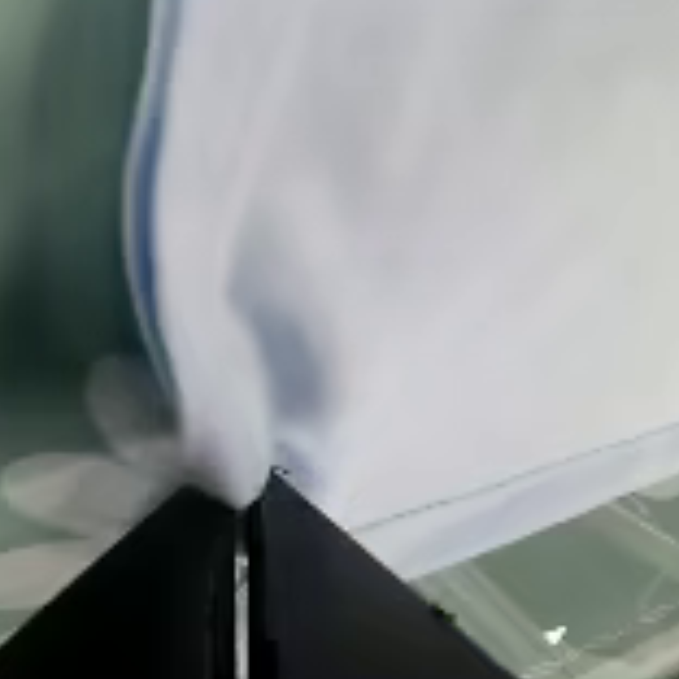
If I'm looking through this camera, how far away is point 36,524?
15.9 centimetres.
How much distance separates the camera from point 128,154?
13.3 centimetres.
Give me the depth of point 2,289.
13.3 centimetres.
